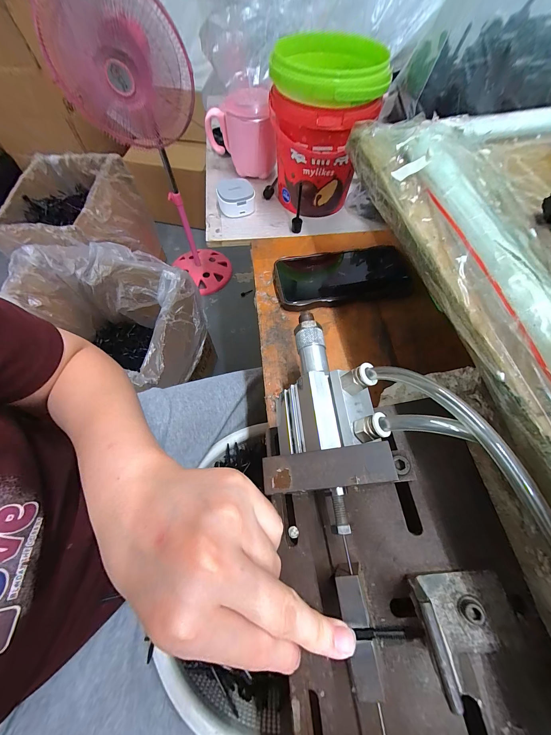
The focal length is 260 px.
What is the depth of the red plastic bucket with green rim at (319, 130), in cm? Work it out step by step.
Opposite edges: (329, 32), (329, 215)
Real size ≈ 24.4 cm
Size in pixels = 215 - 32 = 183 px
Depth = focal length * real size / size in pixels = 260 * 24.4 / 183 = 34.7 cm
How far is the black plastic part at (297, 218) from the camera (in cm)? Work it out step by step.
Opposite edges: (300, 182), (295, 234)
Real size ≈ 7.0 cm
Size in pixels = sqrt((300 - 295)^2 + (234 - 182)^2) = 52 px
Depth = focal length * real size / size in pixels = 260 * 7.0 / 52 = 35.0 cm
